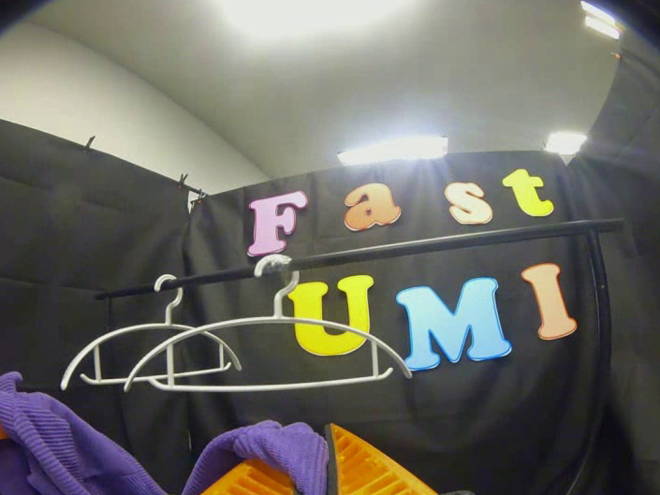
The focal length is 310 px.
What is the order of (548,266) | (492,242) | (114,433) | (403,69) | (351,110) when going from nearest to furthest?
(492,242) < (114,433) < (548,266) < (403,69) < (351,110)

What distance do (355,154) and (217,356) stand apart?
97.08 inches

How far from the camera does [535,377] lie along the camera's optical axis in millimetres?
701

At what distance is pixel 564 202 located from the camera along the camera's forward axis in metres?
0.97

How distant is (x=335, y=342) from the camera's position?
0.94 m

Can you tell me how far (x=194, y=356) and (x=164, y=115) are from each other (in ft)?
6.45

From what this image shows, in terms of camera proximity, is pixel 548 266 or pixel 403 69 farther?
pixel 403 69

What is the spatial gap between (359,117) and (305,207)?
1.72 m

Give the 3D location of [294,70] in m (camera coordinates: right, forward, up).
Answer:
(-0.242, 1.911, 1.548)

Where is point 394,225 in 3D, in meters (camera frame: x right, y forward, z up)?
(0.243, 1.116, 0.096)

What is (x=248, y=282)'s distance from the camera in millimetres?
1146

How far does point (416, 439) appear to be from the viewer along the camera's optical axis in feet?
2.32

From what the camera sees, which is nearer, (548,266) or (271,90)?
(548,266)

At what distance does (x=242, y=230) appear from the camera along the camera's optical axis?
50.11 inches

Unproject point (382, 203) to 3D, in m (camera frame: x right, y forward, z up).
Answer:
(0.209, 1.182, 0.203)

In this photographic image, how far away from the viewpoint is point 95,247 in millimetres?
848

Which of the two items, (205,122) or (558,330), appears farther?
(205,122)

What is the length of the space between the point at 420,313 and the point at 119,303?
1051 mm

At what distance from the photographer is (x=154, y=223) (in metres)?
1.18

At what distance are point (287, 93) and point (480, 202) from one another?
1.87 metres

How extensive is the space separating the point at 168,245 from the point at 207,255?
197 mm

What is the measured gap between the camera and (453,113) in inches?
93.50

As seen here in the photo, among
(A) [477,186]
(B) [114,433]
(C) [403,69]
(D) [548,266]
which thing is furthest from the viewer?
(C) [403,69]
